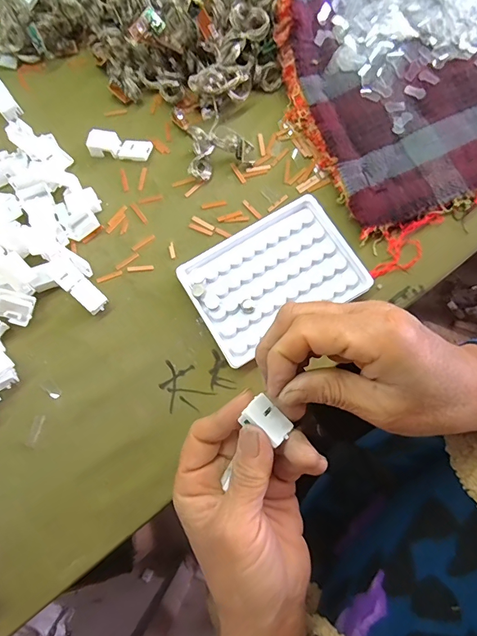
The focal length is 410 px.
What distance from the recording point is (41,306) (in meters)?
0.337

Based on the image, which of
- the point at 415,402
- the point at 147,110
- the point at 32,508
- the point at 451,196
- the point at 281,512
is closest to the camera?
the point at 415,402

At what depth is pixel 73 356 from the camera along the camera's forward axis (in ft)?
1.075

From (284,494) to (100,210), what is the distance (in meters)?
0.275

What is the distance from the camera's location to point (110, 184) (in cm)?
36.8

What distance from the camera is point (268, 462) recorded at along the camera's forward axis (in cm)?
21.8

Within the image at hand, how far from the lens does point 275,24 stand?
36.6cm

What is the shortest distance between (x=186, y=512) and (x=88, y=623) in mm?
974

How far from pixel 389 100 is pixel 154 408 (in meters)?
0.328

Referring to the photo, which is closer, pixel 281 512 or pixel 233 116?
pixel 281 512

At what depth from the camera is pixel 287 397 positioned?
8.49 inches

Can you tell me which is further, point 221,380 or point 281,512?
point 221,380

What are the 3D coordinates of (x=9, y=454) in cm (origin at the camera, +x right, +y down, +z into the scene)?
(-17.5, 10.4, 30.9)

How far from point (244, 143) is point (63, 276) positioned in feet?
0.621

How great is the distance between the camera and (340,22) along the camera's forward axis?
1.257 ft

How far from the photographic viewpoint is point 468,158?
0.350 m

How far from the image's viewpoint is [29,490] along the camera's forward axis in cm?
29.9

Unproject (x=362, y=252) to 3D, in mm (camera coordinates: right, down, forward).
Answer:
(103, -54, 345)

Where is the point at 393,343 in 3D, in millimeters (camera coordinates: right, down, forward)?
(73, 12, 192)

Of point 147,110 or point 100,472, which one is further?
point 147,110

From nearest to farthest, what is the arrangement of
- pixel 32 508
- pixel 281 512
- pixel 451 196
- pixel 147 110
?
pixel 281 512 → pixel 32 508 → pixel 451 196 → pixel 147 110

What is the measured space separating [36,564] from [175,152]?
34.6 centimetres

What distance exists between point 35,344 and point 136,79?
255 millimetres
